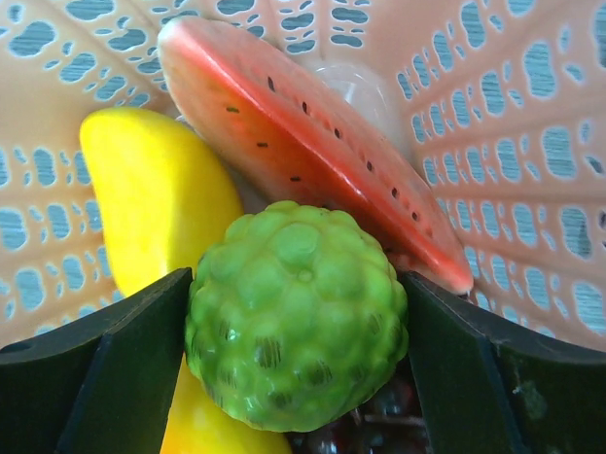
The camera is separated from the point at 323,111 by 0.16 meters.
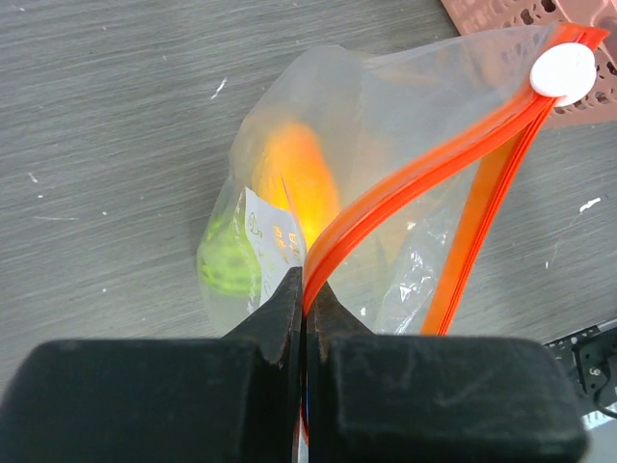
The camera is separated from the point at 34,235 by 0.34 meters.
